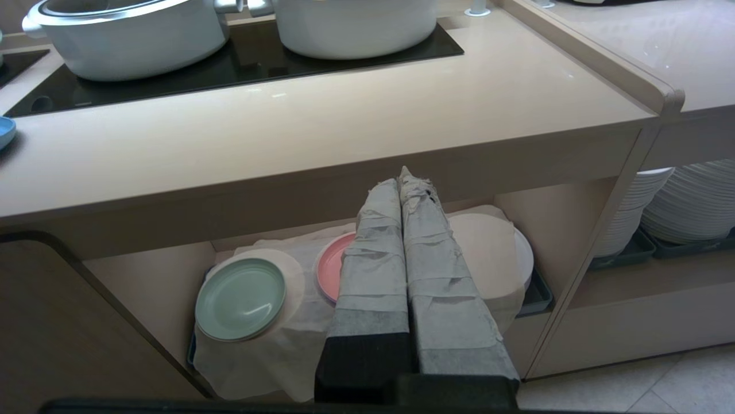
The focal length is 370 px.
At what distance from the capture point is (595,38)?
57.4 centimetres

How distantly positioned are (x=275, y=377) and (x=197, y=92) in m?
0.58

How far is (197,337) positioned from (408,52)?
0.69m

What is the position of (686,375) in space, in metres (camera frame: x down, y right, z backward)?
(0.481, 0.911, -1.043)

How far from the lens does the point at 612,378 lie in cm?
106.5

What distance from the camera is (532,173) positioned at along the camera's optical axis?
1.625 ft

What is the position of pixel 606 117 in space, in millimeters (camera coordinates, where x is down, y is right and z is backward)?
(-114, 301, -463)

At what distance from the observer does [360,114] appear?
51.6cm

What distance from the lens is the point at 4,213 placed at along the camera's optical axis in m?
0.42

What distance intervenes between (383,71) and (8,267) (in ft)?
1.93

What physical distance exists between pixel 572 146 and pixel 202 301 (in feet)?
2.41

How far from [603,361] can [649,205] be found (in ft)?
1.51

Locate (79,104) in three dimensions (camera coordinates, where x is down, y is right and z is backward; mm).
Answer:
(-175, -491, -619)

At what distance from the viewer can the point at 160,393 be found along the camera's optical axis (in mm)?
733

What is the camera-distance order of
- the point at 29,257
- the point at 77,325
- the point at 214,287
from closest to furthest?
the point at 29,257
the point at 77,325
the point at 214,287

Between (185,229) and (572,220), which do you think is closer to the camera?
(185,229)

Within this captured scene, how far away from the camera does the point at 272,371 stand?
0.76m

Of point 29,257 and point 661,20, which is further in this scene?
point 661,20

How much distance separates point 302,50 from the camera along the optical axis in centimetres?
66.1

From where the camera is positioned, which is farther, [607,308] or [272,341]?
[607,308]

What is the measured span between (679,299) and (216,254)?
3.724 feet

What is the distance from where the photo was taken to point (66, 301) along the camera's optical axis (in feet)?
1.71

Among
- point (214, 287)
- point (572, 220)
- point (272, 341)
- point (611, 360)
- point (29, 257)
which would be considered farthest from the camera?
point (611, 360)
